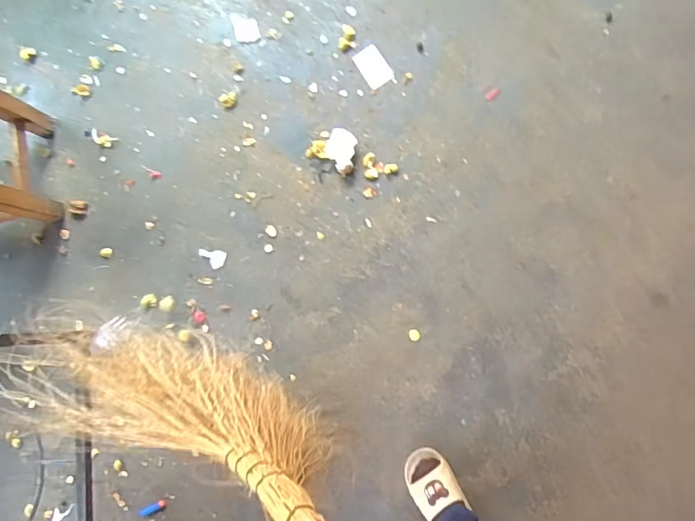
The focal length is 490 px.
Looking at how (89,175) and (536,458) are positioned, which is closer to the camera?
(536,458)

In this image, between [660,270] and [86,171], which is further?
[86,171]

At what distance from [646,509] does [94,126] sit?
4.951 feet

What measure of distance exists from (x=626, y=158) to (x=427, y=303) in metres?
0.516

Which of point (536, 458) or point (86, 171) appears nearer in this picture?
point (536, 458)

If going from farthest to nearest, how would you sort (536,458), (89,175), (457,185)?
1. (89,175)
2. (457,185)
3. (536,458)

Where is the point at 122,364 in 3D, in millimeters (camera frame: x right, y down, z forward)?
(-424, 197, 914)

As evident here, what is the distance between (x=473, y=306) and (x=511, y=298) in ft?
0.261

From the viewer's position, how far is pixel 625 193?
1051 millimetres

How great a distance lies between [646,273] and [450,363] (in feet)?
1.437

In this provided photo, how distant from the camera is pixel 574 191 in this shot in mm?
1064

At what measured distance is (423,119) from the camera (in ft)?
3.789

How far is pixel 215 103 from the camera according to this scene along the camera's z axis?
3.934 ft

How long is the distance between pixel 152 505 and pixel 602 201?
3.966 feet

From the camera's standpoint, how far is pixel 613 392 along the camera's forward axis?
1004 millimetres

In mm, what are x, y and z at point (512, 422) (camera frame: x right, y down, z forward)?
(344, 339, 1016)

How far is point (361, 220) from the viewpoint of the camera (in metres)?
1.122

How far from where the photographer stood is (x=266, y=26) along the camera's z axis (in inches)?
48.21

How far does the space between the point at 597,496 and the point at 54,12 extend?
65.76 inches

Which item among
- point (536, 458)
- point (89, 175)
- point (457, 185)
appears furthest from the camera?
point (89, 175)

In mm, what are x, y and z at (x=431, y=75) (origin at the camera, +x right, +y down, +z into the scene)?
(192, -422, 1167)

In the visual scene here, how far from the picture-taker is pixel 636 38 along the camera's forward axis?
1.079m

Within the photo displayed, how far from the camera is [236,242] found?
3.772 feet
